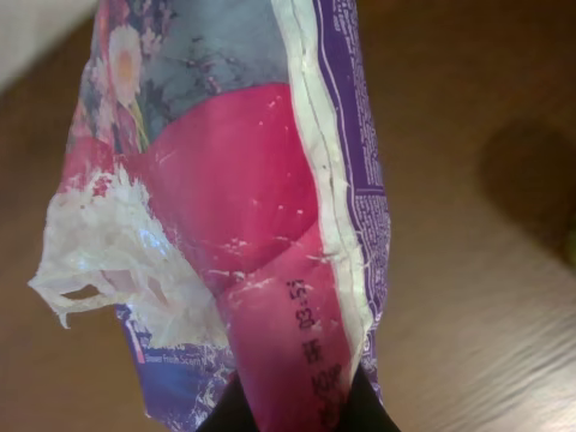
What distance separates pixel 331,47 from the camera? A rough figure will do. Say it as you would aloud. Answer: Eight centimetres
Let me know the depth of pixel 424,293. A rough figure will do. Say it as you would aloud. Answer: Twenty-seven centimetres
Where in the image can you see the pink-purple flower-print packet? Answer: 267,216
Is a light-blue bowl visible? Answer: No
